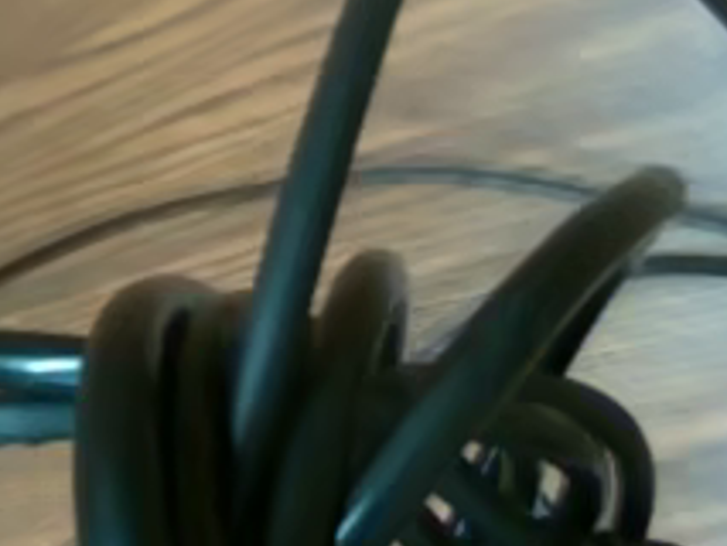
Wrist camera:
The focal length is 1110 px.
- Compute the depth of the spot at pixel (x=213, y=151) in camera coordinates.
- It's 0.35 m away.
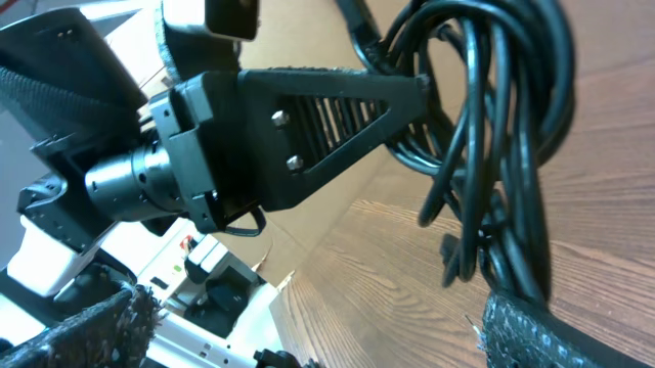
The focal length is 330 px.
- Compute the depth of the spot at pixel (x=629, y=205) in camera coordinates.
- It's 0.39 m away.
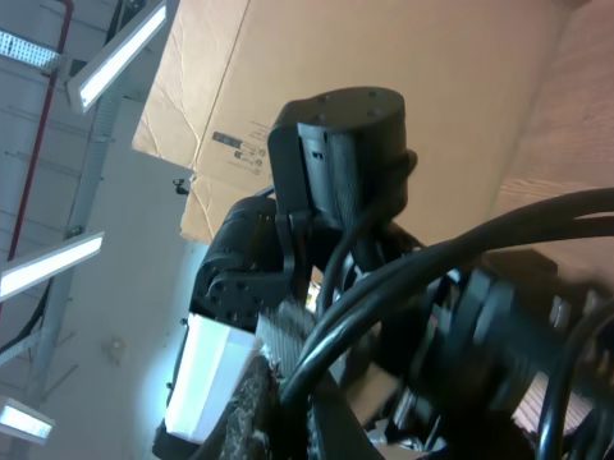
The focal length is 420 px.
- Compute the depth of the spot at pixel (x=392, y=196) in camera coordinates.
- It's 0.21 m away.
